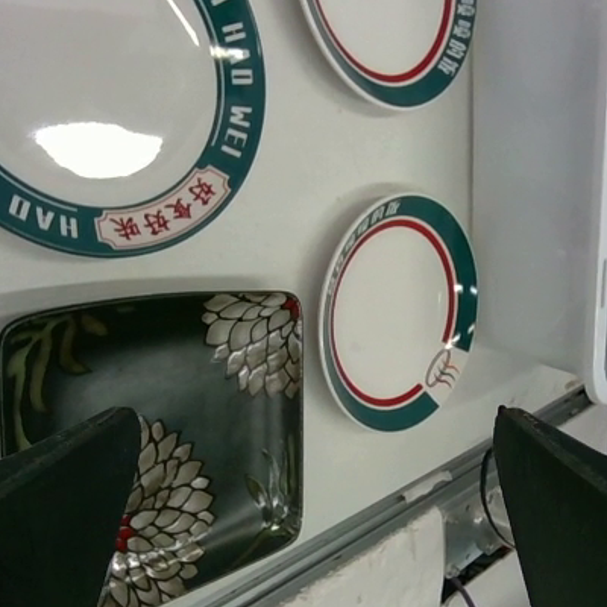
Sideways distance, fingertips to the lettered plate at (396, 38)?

5.2 centimetres to the right, more or less.

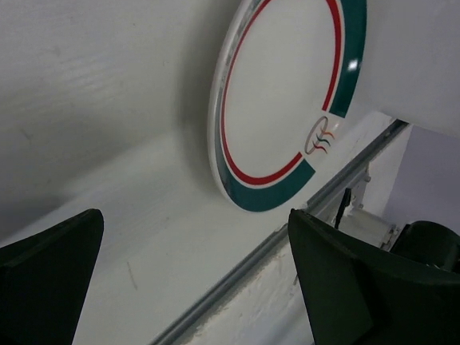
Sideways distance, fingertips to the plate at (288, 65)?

7.1 centimetres to the right, more or less.

